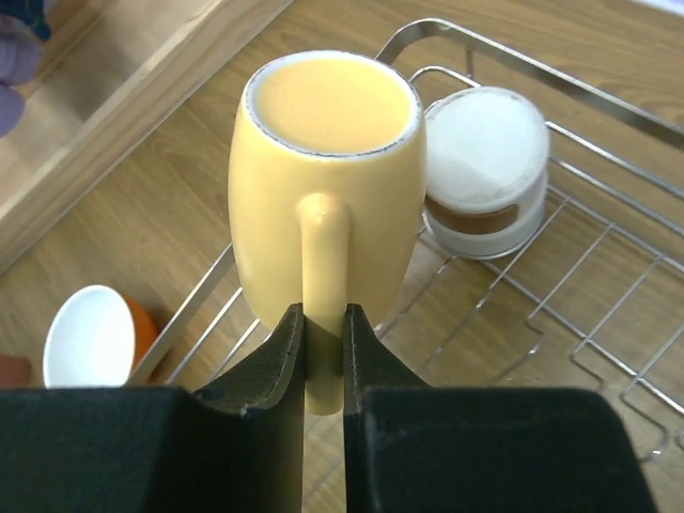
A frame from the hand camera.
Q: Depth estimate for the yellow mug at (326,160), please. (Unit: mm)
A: 116 millimetres
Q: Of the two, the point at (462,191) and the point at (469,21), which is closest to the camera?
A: the point at (462,191)
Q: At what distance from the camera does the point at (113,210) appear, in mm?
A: 474 millimetres
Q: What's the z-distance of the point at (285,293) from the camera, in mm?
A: 151 millimetres
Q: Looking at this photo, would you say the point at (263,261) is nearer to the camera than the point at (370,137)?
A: no
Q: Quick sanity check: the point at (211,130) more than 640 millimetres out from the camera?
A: no
